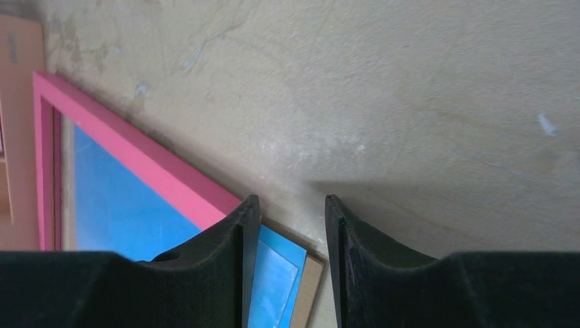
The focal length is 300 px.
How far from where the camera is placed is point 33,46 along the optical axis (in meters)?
0.334

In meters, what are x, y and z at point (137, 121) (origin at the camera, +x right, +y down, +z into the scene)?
(-0.131, -0.040, 0.246)

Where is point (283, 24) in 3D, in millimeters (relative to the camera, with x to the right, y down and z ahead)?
(-6, -75, 154)

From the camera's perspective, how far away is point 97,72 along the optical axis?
27.4 cm

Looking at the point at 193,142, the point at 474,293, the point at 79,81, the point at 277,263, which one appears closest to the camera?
the point at 474,293

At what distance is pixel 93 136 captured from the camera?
0.822 feet

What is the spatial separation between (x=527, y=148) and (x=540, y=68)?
0.090 ft

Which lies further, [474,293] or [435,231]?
[435,231]

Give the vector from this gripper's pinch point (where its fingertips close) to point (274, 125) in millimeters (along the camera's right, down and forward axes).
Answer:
(-10, -40, 17)

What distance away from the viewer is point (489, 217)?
0.376 ft

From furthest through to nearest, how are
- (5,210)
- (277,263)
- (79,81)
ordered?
(5,210) > (79,81) > (277,263)

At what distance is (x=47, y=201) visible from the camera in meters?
0.361

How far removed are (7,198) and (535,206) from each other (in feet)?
1.705

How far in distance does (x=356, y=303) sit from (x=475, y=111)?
86 mm

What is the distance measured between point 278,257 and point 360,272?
0.365 feet

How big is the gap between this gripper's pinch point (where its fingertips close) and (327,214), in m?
0.025

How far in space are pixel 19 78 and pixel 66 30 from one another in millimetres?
93

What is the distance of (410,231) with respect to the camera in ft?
0.435

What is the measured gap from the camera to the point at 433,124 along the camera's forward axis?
121 millimetres

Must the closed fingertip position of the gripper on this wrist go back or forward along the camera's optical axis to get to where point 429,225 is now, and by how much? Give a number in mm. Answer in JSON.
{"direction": "back", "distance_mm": 22}

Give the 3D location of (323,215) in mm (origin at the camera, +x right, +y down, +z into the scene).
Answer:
(15, 24, 157)

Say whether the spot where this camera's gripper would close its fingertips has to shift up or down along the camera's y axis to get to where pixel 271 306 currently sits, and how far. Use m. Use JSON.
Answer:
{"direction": "down", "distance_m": 0.069}

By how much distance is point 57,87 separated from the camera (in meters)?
0.287

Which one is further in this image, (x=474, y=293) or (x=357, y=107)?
(x=357, y=107)

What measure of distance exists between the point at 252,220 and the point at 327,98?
0.070 meters

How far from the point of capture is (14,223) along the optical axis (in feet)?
1.215

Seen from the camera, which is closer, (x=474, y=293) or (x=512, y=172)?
(x=474, y=293)
